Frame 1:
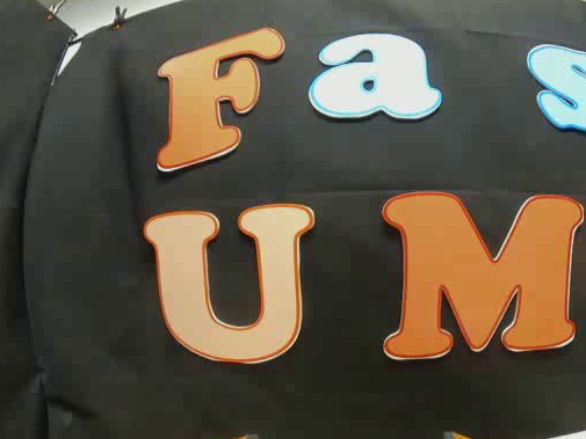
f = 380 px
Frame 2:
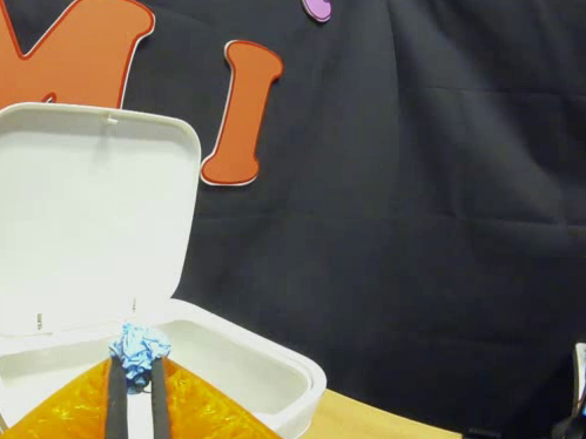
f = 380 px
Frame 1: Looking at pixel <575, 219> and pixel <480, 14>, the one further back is pixel <480, 14>.
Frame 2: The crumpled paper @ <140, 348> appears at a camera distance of 131mm.
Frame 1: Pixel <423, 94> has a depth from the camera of 609mm.
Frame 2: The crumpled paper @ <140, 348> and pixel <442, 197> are 709mm apart.
